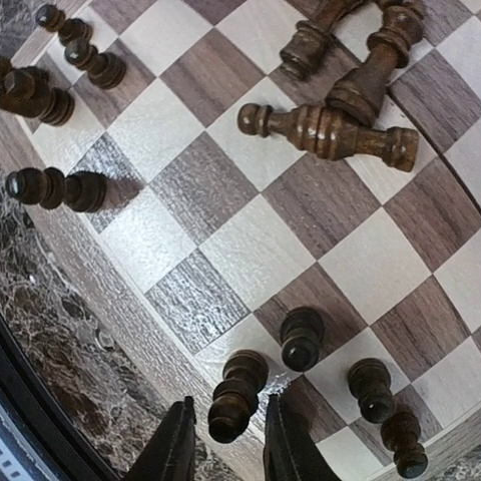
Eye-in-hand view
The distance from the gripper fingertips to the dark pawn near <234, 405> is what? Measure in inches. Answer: 0.3
